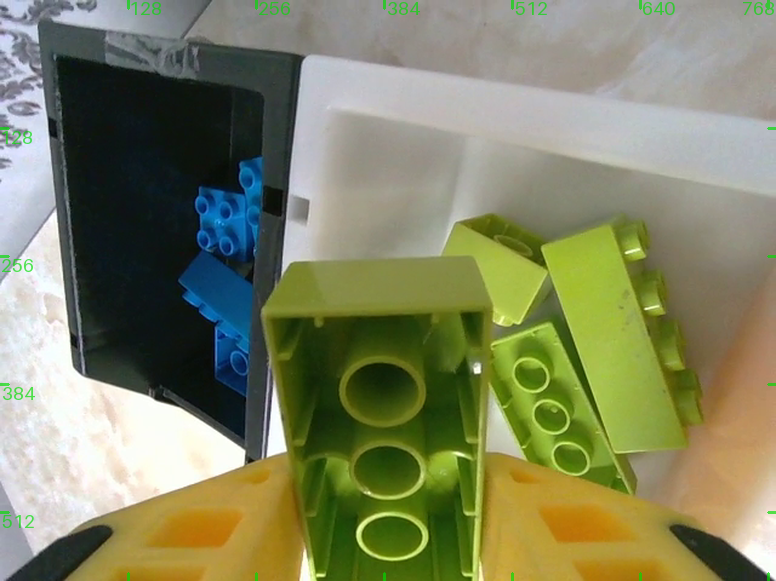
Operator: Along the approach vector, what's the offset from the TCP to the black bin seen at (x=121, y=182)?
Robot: 125mm.
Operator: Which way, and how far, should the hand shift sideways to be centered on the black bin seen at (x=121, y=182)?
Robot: 108mm to the left.
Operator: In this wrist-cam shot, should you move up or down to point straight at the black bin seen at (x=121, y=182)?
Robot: Up.
